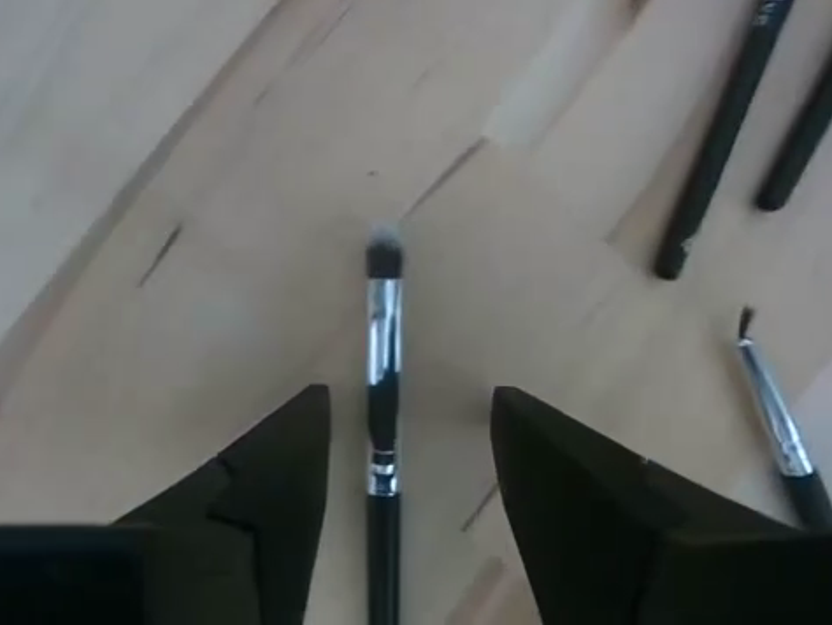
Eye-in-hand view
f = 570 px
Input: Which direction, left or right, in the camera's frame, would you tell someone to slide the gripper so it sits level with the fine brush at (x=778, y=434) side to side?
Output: right
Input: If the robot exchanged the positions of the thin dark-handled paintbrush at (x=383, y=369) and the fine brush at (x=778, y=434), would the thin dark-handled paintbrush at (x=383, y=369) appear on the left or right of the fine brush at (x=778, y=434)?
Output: right
